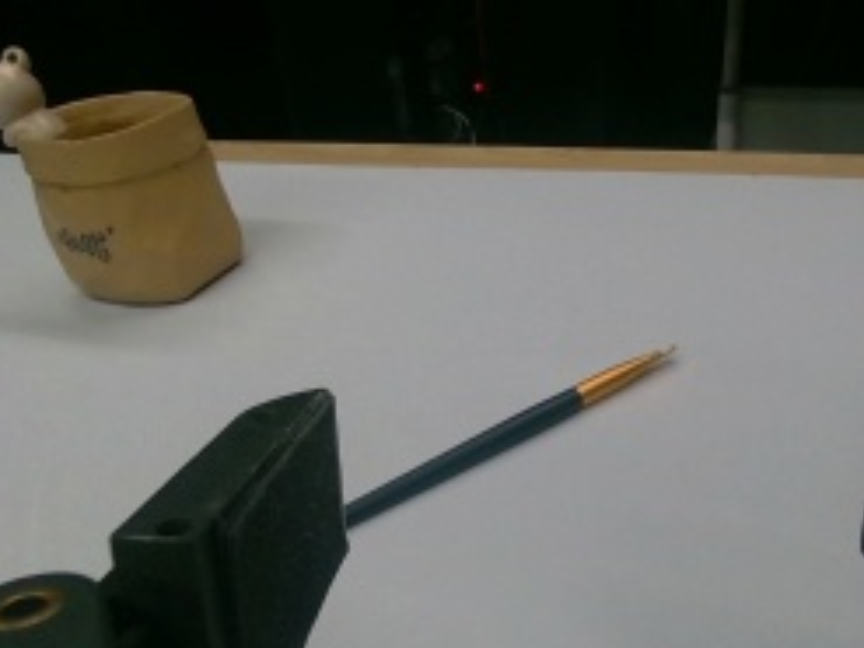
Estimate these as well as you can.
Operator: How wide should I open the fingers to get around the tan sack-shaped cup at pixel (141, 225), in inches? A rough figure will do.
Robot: approx. 3 in
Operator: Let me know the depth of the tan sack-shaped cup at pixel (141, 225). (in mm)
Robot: approx. 322 mm
